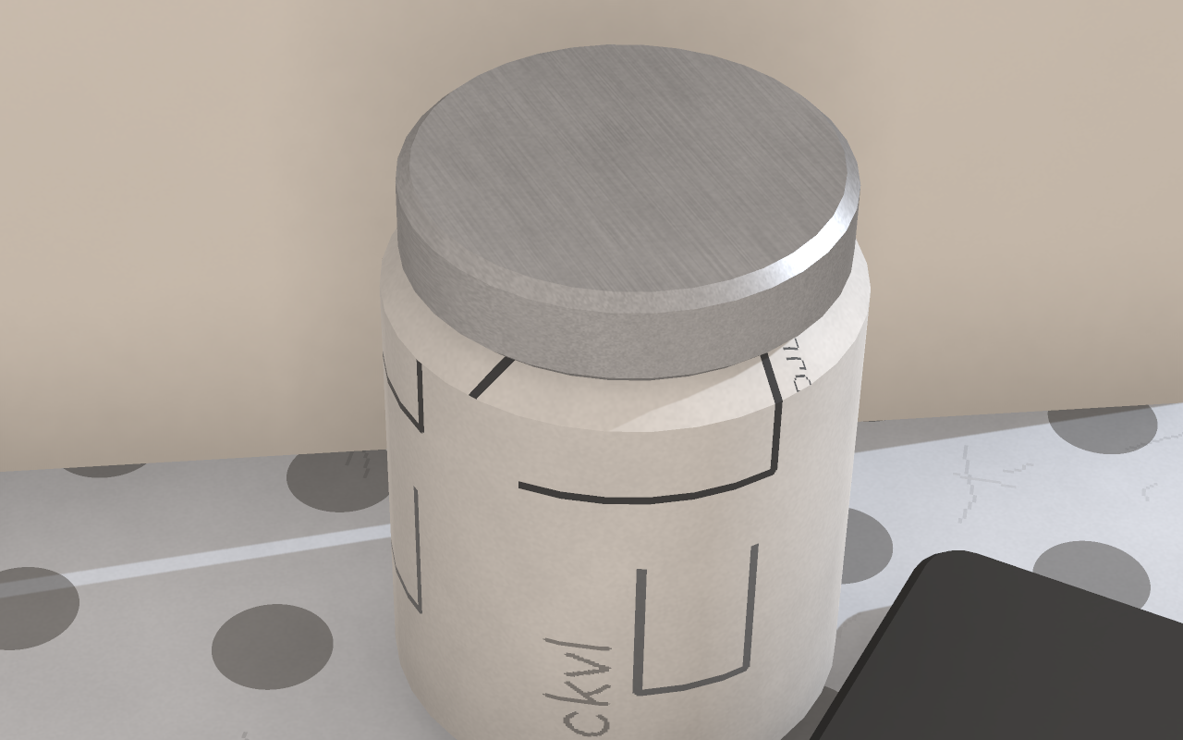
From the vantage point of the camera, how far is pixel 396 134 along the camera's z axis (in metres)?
0.430

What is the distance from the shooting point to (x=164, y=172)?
430 millimetres

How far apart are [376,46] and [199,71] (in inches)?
1.12

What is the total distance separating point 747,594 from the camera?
383 mm

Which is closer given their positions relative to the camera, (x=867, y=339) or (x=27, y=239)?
(x=27, y=239)

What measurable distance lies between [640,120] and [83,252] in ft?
0.358

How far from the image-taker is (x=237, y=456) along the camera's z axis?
0.469m

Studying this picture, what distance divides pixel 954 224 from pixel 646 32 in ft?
0.223

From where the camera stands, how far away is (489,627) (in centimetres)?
38.8

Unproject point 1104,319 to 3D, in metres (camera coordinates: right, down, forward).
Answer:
(0.091, -0.009, 0.471)

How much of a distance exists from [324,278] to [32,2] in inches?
2.76

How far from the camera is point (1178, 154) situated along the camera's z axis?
44.9 centimetres

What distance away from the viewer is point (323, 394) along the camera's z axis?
46.2 centimetres

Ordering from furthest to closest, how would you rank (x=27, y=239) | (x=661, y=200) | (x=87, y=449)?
1. (x=87, y=449)
2. (x=27, y=239)
3. (x=661, y=200)

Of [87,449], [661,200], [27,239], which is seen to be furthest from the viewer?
[87,449]

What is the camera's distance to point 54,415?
0.459m

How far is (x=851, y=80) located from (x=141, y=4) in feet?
0.377

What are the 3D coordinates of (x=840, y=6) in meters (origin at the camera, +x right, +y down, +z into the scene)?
(0.040, -0.058, 0.424)

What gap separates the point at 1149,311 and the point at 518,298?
0.162 meters

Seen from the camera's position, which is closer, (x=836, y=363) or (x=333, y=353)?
(x=836, y=363)

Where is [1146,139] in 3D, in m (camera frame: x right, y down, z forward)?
(0.094, -0.039, 0.447)

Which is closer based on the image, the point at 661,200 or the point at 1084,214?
the point at 661,200

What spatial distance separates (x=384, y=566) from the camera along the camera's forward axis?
1.469 ft
